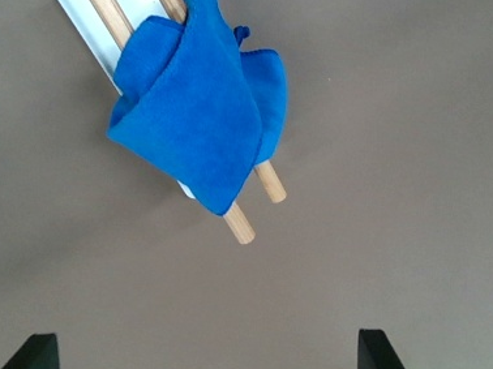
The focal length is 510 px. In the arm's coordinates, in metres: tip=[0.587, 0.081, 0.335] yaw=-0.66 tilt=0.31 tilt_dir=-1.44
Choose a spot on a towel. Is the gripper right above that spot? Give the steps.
Towel: pixel (200, 110)
Going straight down, the gripper lands at: (162, 153)
Error right in the picture: about 0.029 m
Error up in the picture: about 0.030 m
Picture right, in the arm's axes = (cos(yaw), sin(yaw)) = (cos(-0.66), sin(-0.66)) = (0.790, -0.613)
Picture up, in the arm's axes = (-sin(yaw), cos(yaw)) = (0.613, 0.790)
Move = error right * picture right + error up * picture up = 0.029 * (0.790, -0.613) + 0.030 * (0.613, 0.790) = (0.041, 0.006) m
Target = tip + move = (0.587, 0.081) + (0.041, 0.006) = (0.628, 0.087) m
Length of the move = sqrt(0.041^2 + 0.006^2) = 0.041 m
Lined up (within 0.02 m)? 0.041 >= 0.02, so no
